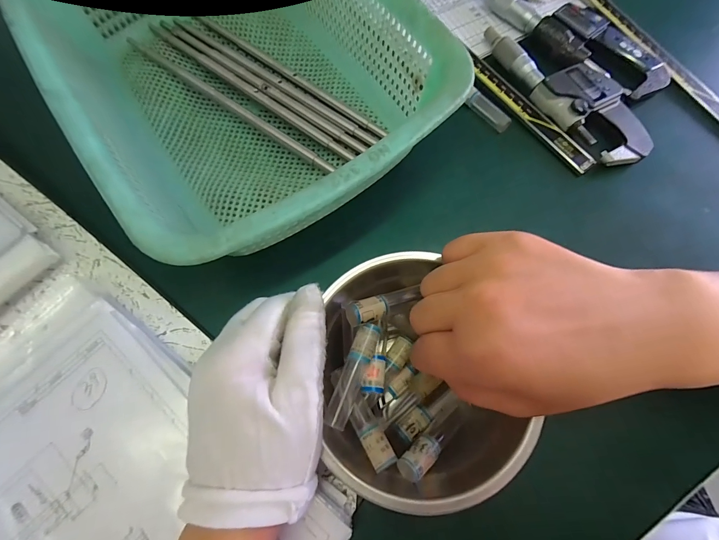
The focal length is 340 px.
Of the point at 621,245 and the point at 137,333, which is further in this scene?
the point at 621,245

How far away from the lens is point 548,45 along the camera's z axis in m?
0.290

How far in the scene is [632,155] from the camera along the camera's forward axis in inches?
10.27

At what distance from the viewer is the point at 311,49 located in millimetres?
297

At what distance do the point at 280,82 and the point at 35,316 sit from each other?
0.236 m

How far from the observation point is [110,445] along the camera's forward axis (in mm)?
197

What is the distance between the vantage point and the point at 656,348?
13.5 centimetres

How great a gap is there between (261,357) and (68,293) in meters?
0.148

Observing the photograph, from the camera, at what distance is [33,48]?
20.6 cm

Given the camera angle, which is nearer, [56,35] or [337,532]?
[337,532]

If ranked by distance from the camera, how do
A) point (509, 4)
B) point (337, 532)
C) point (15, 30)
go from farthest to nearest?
point (509, 4)
point (15, 30)
point (337, 532)

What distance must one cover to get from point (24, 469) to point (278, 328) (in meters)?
0.170

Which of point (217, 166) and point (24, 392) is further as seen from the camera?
point (217, 166)

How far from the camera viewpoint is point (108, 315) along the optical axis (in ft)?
0.705

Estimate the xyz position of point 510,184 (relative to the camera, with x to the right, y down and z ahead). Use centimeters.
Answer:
(12.1, -6.8, 27.1)

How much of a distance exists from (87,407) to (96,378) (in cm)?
1.6

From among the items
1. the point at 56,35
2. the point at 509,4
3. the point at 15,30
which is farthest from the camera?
the point at 509,4

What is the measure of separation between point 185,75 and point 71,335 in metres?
0.212

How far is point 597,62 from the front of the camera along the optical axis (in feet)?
0.928

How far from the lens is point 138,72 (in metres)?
0.283

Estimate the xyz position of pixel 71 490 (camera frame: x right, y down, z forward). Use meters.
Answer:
(-0.162, 0.124, 0.189)

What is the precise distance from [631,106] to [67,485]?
1.537 feet

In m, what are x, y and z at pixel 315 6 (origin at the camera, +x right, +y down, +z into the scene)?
(-0.040, -0.240, 0.307)
